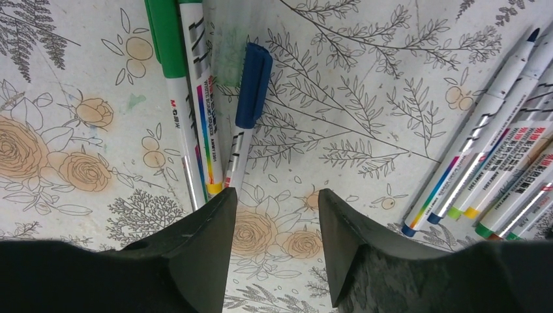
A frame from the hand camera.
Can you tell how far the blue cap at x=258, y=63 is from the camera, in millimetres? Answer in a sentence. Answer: From the lens, the blue cap at x=258, y=63 is about 134 millimetres away.
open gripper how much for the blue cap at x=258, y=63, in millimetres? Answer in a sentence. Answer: Edge to edge, the blue cap at x=258, y=63 spans 13 millimetres.
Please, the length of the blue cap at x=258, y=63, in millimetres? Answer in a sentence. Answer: In real life, the blue cap at x=258, y=63 is about 41 millimetres long.
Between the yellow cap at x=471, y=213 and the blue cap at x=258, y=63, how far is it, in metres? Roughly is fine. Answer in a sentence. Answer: The blue cap at x=258, y=63 and the yellow cap at x=471, y=213 sit about 0.17 metres from each other.
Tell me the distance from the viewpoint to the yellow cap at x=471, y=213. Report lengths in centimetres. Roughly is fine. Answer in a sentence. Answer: The camera sees the yellow cap at x=471, y=213 at a depth of 18 centimetres.
